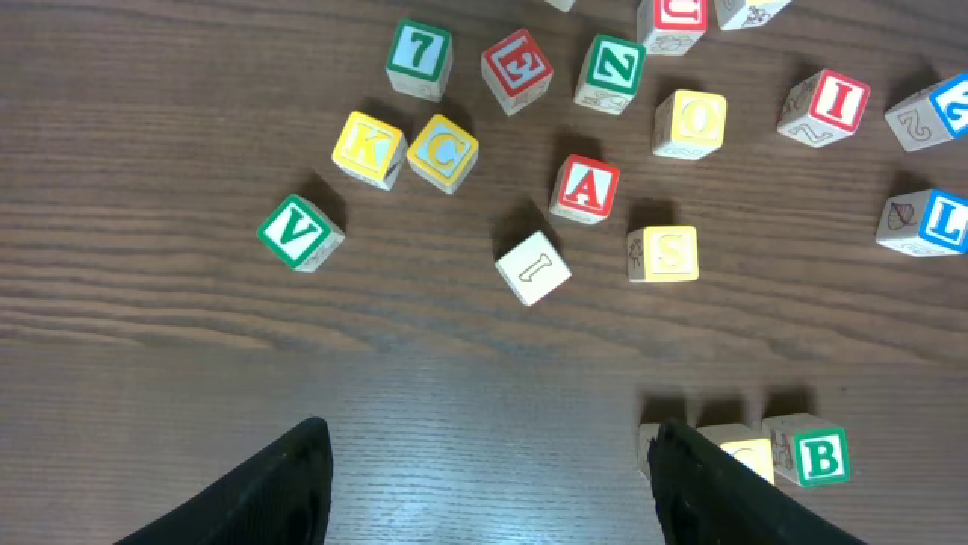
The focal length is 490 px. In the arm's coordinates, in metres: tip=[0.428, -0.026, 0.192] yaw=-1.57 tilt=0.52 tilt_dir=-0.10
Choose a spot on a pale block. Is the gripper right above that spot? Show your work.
Pale block: pixel (533, 270)
Going straight down, the gripper lands at: (466, 349)
Offset right in the picture ≈ 0.034 m
Offset up in the picture ≈ 0.046 m
Picture right, in the arm's axes = (cos(yaw), sin(yaw)) = (cos(-1.57), sin(-1.57)) = (0.001, -1.000)
Picture up, in the arm's axes = (-sin(yaw), cos(yaw)) = (1.000, 0.001)
Move = offset right × picture right + offset up × picture up = 0.034 × (0.001, -1.000) + 0.046 × (1.000, 0.001) = (0.046, -0.034) m
Goal = tip + move = (0.428, -0.026) + (0.046, -0.034) = (0.474, -0.060) m
Length of the move = √(0.046² + (-0.034)²) = 0.057 m
Lined up (within 0.02 m)? 0.057 ≥ 0.02, so no
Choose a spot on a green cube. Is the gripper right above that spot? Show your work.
Green cube: pixel (421, 52)
Going straight down, the gripper lands at: (466, 349)
Offset right in the picture ≈ -0.028 m
Offset up in the picture ≈ 0.164 m
Picture right, in the arm's axes = (cos(yaw), sin(yaw)) = (cos(-1.57), sin(-1.57)) = (0.001, -1.000)
Picture up, in the arm's axes = (-sin(yaw), cos(yaw)) = (1.000, 0.001)
Move = offset right × picture right + offset up × picture up = -0.028 × (0.001, -1.000) + 0.164 × (1.000, 0.001) = (0.164, 0.028) m
Goal = tip + move = (0.428, -0.026) + (0.164, 0.028) = (0.592, 0.002) m
Length of the move = √(0.164² + 0.028²) = 0.166 m
Lined up (within 0.02 m)? 0.166 ≥ 0.02, so no
